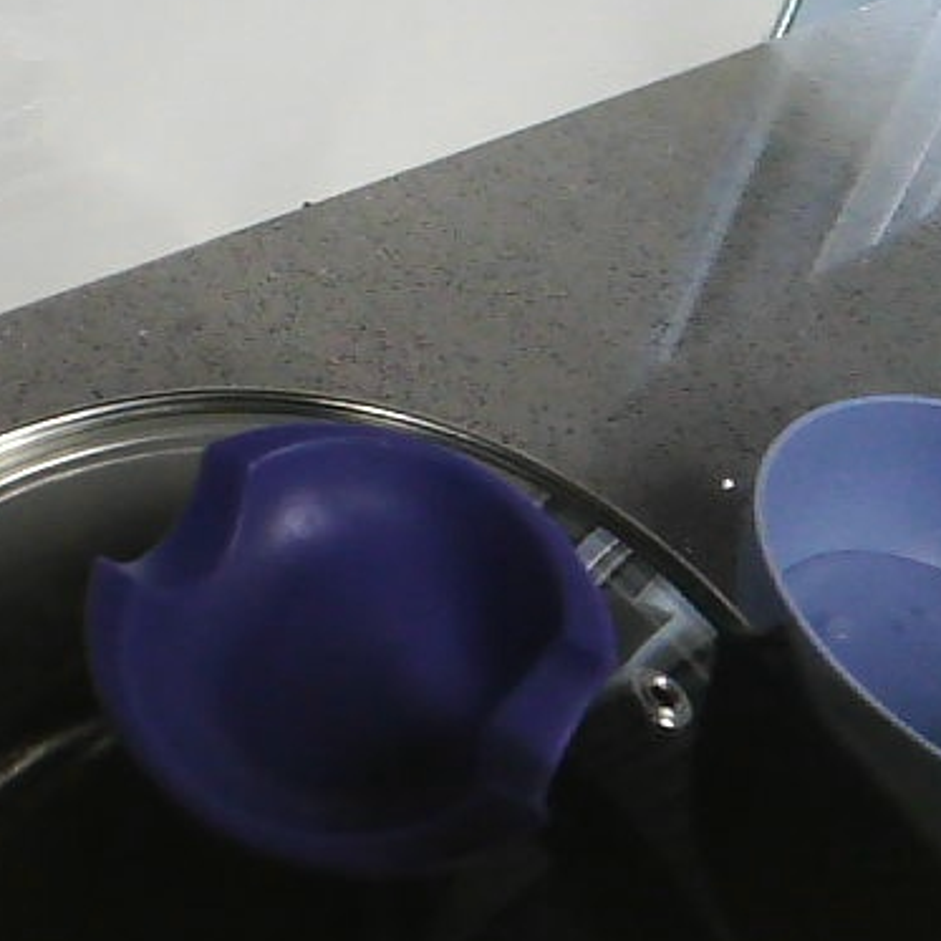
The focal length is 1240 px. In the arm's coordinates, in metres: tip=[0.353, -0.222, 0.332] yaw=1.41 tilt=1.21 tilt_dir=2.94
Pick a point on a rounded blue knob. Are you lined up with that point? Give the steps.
Rounded blue knob: at (346, 644)
Spot straight below the gripper: (315, 807)
Offset right in the image ≈ 0.004 m
Offset up in the image ≈ 0.021 m
Image right, in the arm's axes = (cos(yaw), sin(yaw)) = (cos(1.41), sin(1.41)) = (0.160, 0.987)
Image up, in the arm's axes = (-sin(yaw), cos(yaw)) = (-0.987, 0.160)
Move = offset right × image right + offset up × image up = 0.004 × (0.160, 0.987) + 0.021 × (-0.987, 0.160) = (-0.020, 0.007) m
Goal = tip + move = (0.353, -0.222) + (-0.020, 0.007) = (0.333, -0.215) m
Length of the move = √((-0.020)² + 0.007²) = 0.021 m
Lined up (within 0.02 m)? 0.021 ≥ 0.02, so no
